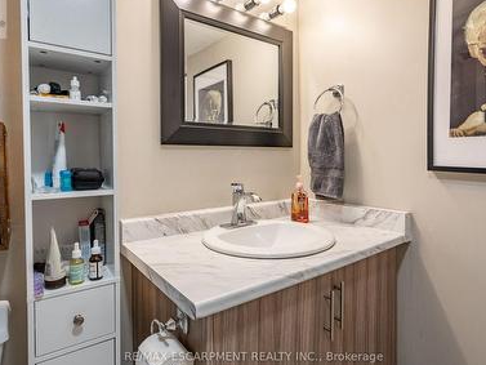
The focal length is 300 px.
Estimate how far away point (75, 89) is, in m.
0.964
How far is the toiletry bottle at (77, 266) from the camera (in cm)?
95.0
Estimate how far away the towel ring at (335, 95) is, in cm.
150.4
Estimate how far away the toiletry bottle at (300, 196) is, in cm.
150.1
